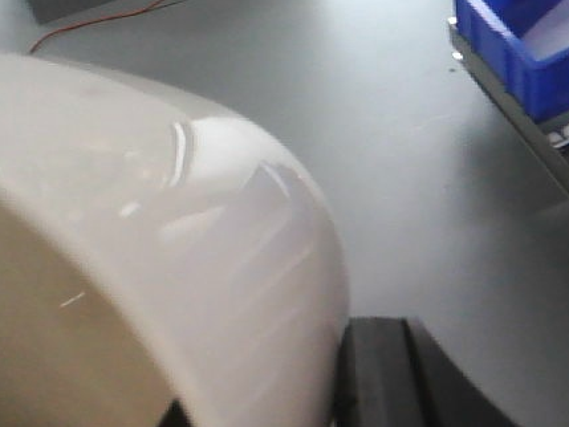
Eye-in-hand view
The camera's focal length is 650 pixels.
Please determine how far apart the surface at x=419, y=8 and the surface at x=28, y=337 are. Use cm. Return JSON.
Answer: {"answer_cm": 173.3}
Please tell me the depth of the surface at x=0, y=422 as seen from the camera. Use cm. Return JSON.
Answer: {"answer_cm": 16.4}
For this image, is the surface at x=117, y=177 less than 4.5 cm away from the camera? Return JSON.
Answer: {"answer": false}
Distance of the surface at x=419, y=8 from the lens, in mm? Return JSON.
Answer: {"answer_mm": 1743}
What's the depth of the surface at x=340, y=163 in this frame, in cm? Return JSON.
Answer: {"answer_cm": 146.2}
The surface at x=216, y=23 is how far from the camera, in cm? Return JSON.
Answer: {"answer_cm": 186.2}
